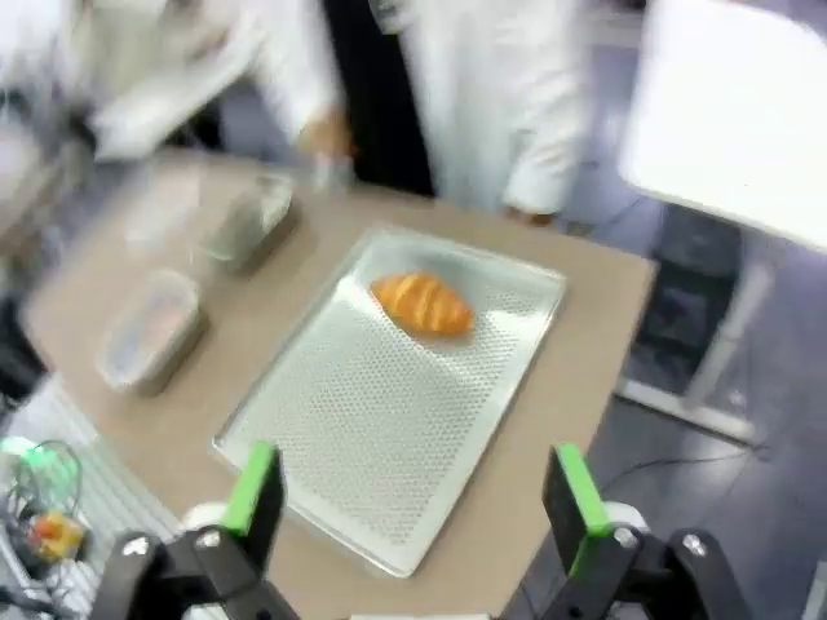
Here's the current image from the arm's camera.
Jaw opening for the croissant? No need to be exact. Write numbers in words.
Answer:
three inches
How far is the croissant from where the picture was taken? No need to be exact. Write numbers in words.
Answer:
twenty-two inches
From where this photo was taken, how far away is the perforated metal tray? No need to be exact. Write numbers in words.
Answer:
twenty-one inches
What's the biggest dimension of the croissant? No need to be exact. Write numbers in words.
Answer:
four inches
